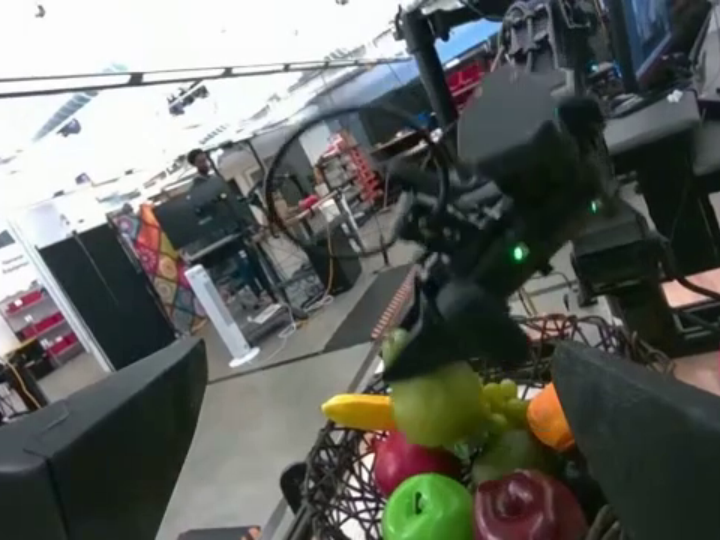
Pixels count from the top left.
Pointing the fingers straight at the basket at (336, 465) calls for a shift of 1.3 centimetres to the left and 28.2 centimetres down.
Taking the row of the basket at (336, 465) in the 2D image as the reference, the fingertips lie above it.
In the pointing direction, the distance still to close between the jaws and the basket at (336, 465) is 28.5 centimetres.
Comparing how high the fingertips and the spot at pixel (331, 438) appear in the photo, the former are higher.
